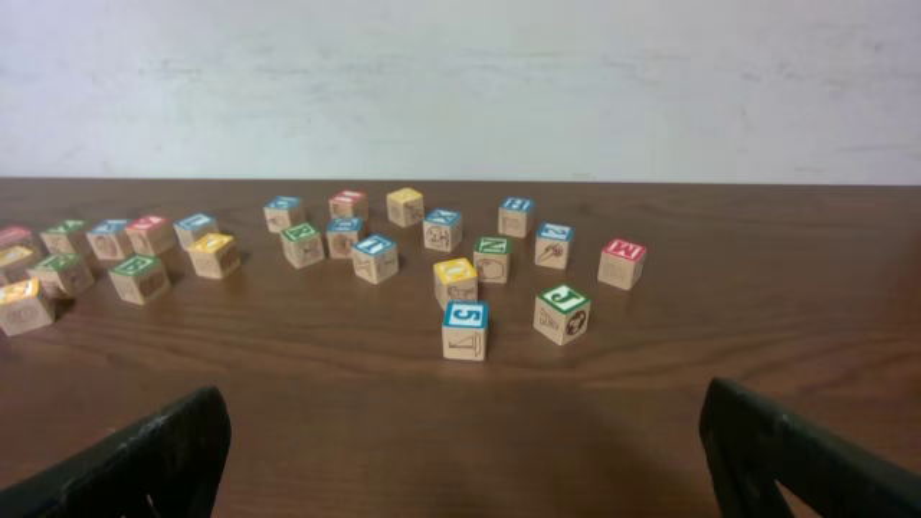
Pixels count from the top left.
If you cropped rows off the top of the photo one at a time, which of the block @ (561, 307) or the blue-lettered cube @ (442, 225) would disappear first? -> the blue-lettered cube
If you slide a card upward over the picture from the bottom, which of the block @ (561, 307) or the blue-lettered cube @ (442, 225) disappears sooner? -> the block
